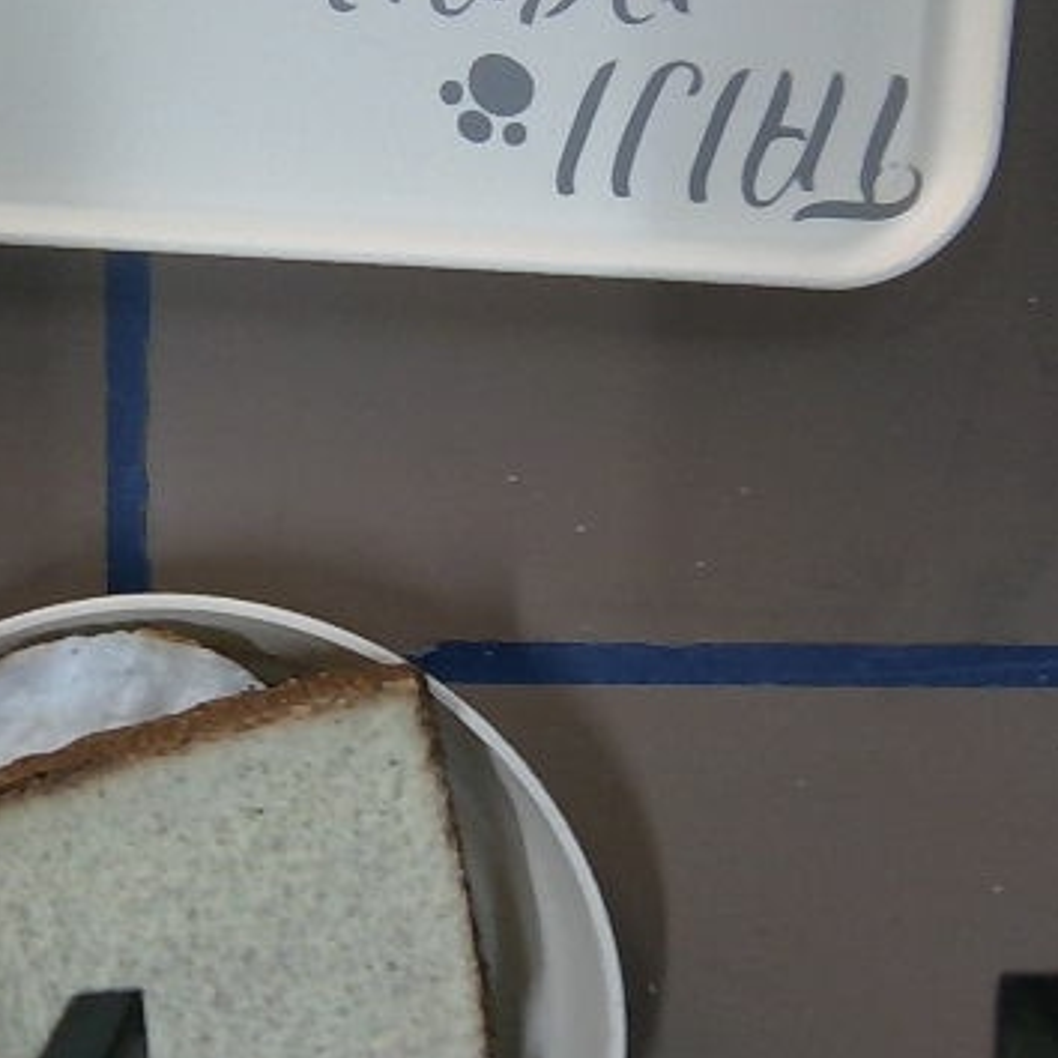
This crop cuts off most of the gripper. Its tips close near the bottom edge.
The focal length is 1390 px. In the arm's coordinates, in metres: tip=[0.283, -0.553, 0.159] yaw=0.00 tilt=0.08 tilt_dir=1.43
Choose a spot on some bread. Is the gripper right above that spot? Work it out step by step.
Bread: at (246, 856)
Going straight down, the gripper lands at: (511, 759)
Offset right in the picture ≈ -0.054 m
Offset up in the picture ≈ -0.015 m
Picture right, in the arm's axes = (cos(yaw), sin(yaw)) = (cos(0.00), sin(0.00)) = (1.000, 0.000)
Picture up, in the arm's axes = (-sin(yaw), cos(yaw)) = (0.000, 1.000)
Move = offset right × picture right + offset up × picture up = -0.054 × (1.000, 0.000) + (-0.015) × (0.000, 1.000) = (-0.054, -0.015) m
Goal = tip + move = (0.283, -0.553) + (-0.054, -0.015) = (0.229, -0.568) m
Distance to move = √((-0.054)² + (-0.015)²) = 0.056 m
Lined up (within 0.02 m)? 0.056 ≥ 0.02, so no
